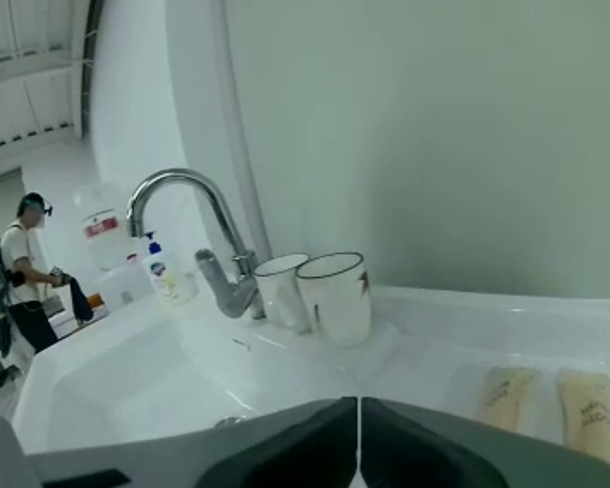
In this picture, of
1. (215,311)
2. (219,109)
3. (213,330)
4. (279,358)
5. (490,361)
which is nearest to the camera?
(490,361)

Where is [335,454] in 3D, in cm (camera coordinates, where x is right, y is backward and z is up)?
(0.8, -8.2, -8.1)

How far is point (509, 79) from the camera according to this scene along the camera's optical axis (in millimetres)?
242

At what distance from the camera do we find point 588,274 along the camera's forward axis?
0.713ft

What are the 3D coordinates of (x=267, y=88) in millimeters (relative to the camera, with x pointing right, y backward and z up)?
(-96, -568, 353)

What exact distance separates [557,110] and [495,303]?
0.257 m

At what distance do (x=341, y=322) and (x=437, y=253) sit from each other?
8.87 inches

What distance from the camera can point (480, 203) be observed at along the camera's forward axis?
315 millimetres

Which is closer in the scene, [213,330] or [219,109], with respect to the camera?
[213,330]

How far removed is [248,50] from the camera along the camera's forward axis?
0.581 m

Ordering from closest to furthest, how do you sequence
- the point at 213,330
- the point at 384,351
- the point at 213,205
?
the point at 384,351 → the point at 213,205 → the point at 213,330

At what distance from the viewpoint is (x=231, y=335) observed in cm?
42.5

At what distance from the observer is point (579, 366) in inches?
5.30

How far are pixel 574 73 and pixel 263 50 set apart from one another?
593 mm

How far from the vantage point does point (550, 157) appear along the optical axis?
0.230 metres

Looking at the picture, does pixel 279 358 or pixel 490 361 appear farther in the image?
pixel 279 358

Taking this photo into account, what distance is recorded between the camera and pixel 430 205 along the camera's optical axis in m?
0.374

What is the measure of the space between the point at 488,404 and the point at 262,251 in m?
0.649

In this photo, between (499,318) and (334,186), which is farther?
(334,186)

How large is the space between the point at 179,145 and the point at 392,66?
50.2cm

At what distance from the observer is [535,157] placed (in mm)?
245

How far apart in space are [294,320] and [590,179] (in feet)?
1.373

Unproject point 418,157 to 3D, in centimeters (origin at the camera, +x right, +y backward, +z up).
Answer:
(16.9, -36.7, 13.8)
